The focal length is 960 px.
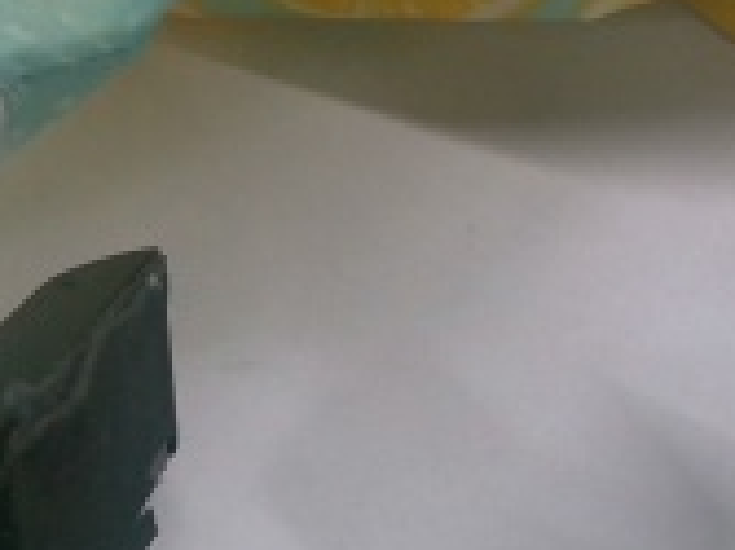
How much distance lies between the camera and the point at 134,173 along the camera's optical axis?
0.149 metres

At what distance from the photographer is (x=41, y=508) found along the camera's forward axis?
68 millimetres

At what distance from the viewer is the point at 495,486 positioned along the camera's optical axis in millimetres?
127

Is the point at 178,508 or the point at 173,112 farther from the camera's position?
the point at 173,112

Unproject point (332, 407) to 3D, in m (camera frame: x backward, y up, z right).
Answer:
(-0.132, -0.018, -0.005)

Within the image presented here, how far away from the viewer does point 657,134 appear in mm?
150

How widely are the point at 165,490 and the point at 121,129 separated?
58 millimetres

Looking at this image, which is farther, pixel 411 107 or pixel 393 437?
pixel 411 107

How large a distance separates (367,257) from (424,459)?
0.031 m

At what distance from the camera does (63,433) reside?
7.1 cm

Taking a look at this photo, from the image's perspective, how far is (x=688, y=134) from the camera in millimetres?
150

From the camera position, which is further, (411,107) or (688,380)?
(411,107)

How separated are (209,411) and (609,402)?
5.5 cm

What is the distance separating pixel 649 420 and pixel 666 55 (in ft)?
0.211

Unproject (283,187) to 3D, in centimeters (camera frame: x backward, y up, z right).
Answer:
(-14.8, 1.4, -1.2)

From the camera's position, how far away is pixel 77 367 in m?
0.074

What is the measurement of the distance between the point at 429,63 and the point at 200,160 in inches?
1.60

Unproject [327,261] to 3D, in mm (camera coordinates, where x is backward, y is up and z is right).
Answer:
(-142, 2, -6)

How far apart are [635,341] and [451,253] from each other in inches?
1.17

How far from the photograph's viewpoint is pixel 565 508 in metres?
0.125

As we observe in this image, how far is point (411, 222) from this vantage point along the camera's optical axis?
0.474 ft
